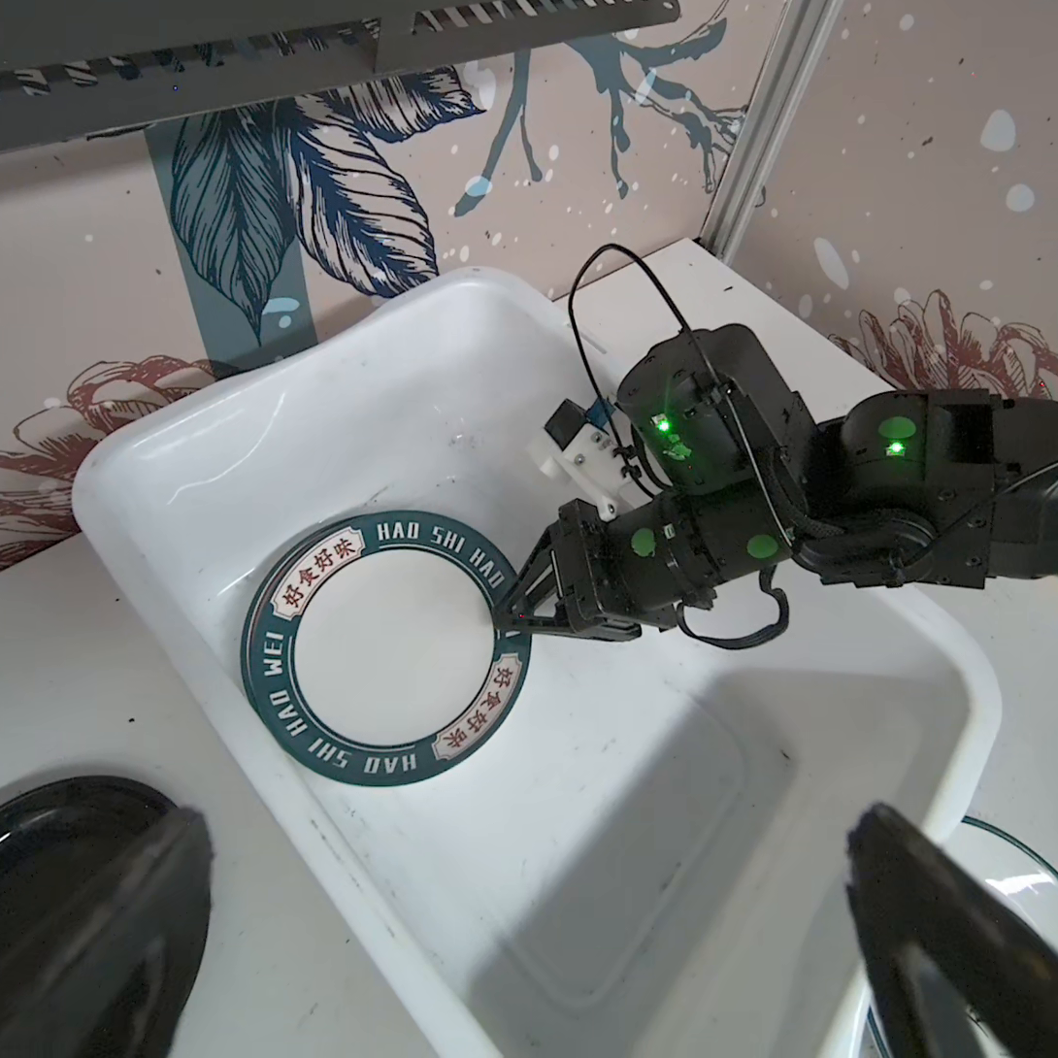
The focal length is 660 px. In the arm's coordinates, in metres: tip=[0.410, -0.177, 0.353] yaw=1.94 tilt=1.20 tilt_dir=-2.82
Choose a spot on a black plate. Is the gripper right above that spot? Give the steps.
Black plate: pixel (4, 901)
Going straight down, the gripper lands at: (449, 991)
Gap right in the picture ≈ -0.224 m
Gap up in the picture ≈ 0.046 m
Picture right, in the arm's axes = (cos(yaw), sin(yaw)) = (cos(1.94), sin(1.94)) = (-0.361, 0.933)
Picture up, in the arm's axes = (-sin(yaw), cos(yaw)) = (-0.933, -0.361)
Move = gap right × picture right + gap up × picture up = -0.224 × (-0.361, 0.933) + 0.046 × (-0.933, -0.361) = (0.038, -0.226) m
Goal = tip + move = (0.410, -0.177) + (0.038, -0.226) = (0.448, -0.403) m
Distance to move = √(0.038² + (-0.226)²) = 0.229 m
Lined up (within 0.02 m)? 0.229 ≥ 0.02, so no
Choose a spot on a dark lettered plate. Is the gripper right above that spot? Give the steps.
Dark lettered plate: pixel (387, 648)
Going straight down, the gripper lands at: (449, 991)
Gap right in the picture ≈ -0.048 m
Gap up in the picture ≈ 0.184 m
Picture right, in the arm's axes = (cos(yaw), sin(yaw)) = (cos(1.94), sin(1.94)) = (-0.361, 0.933)
Picture up, in the arm's axes = (-sin(yaw), cos(yaw)) = (-0.933, -0.361)
Move = gap right × picture right + gap up × picture up = -0.048 × (-0.361, 0.933) + 0.184 × (-0.933, -0.361) = (-0.154, -0.111) m
Goal = tip + move = (0.410, -0.177) + (-0.154, -0.111) = (0.256, -0.288) m
Distance to move = √((-0.154)² + (-0.111)²) = 0.190 m
Lined up (within 0.02 m)? 0.190 ≥ 0.02, so no
